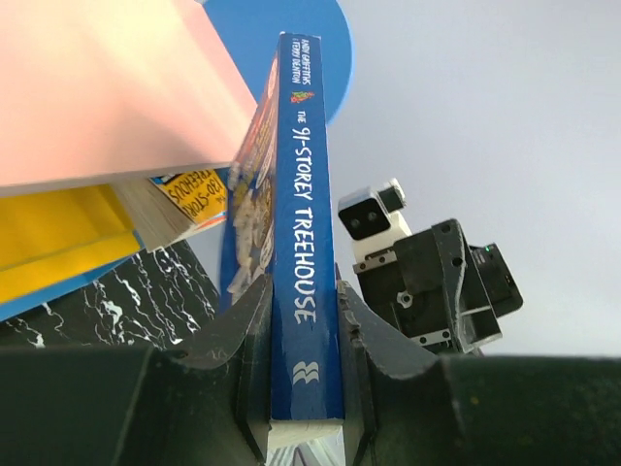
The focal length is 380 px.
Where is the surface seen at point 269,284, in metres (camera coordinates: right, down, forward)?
(-0.015, 0.017, 0.130)

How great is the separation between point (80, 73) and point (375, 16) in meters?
0.575

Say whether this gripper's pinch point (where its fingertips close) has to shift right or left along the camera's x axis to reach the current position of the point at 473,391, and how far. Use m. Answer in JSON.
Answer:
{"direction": "right", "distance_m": 0.016}

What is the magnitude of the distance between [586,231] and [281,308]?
0.716 m

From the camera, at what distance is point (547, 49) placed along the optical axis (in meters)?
0.593

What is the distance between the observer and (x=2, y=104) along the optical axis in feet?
0.542

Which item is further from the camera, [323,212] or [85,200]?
[85,200]

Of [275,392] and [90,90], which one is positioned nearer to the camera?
[275,392]

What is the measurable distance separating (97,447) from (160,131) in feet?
0.849

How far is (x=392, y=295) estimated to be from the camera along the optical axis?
34.2cm

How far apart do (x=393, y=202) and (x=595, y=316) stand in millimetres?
581

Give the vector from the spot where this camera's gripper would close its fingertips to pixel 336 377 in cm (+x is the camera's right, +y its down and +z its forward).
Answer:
(0.9, 2.4, -3.3)

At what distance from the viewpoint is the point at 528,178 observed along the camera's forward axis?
652 millimetres

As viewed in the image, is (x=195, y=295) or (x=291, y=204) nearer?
(x=291, y=204)

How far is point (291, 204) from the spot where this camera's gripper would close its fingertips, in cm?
3.3

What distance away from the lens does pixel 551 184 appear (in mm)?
645

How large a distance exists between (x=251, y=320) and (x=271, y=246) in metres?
0.056

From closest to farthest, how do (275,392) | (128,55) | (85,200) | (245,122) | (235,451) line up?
(235,451), (275,392), (128,55), (85,200), (245,122)

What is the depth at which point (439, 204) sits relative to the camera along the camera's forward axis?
70.8 cm

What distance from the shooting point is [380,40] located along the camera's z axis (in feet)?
2.155

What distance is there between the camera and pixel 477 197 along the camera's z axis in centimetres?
68.5

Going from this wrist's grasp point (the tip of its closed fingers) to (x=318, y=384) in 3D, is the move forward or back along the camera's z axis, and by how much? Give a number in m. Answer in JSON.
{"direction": "back", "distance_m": 0.035}

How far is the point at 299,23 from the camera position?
0.412 meters

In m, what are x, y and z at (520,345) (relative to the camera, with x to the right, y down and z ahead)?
(0.413, 0.215, 0.742)

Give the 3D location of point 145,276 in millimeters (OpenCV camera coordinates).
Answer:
(-316, 75, 714)

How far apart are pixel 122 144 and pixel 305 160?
0.403ft

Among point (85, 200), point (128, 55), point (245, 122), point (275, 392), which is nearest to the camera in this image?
point (275, 392)
